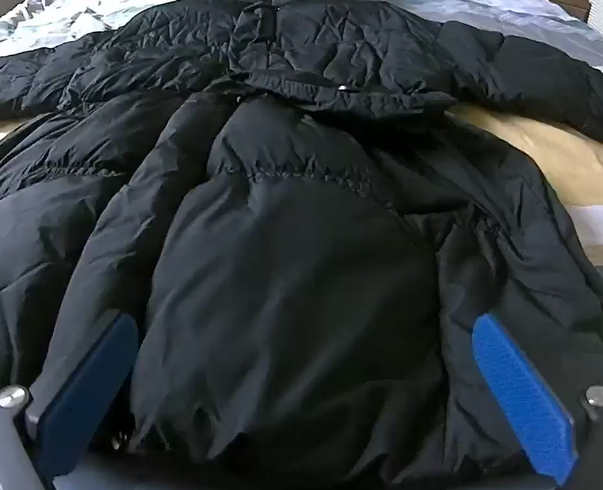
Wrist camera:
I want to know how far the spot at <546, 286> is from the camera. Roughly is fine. Maybe 21 cm.
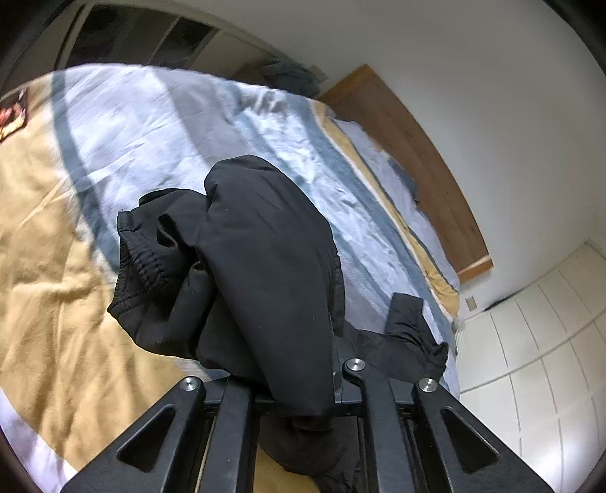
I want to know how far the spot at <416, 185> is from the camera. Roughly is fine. Maybe 148 cm.
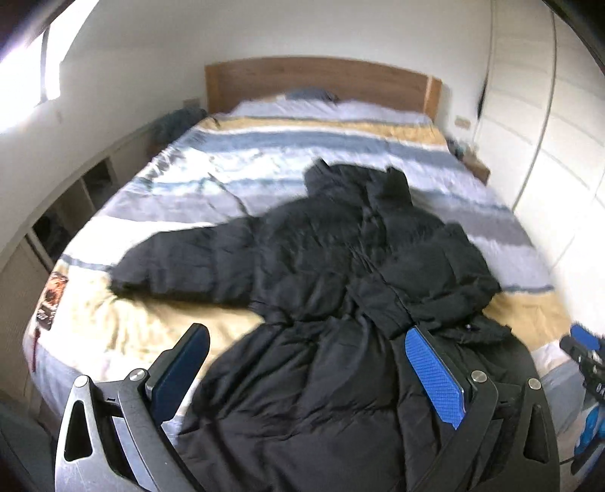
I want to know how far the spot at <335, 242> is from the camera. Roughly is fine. Maybe 50 cm.
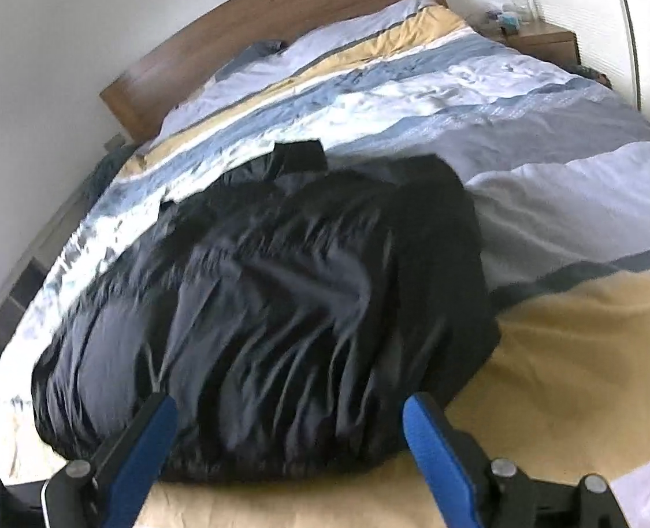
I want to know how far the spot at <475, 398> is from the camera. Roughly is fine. Maybe 26 cm.
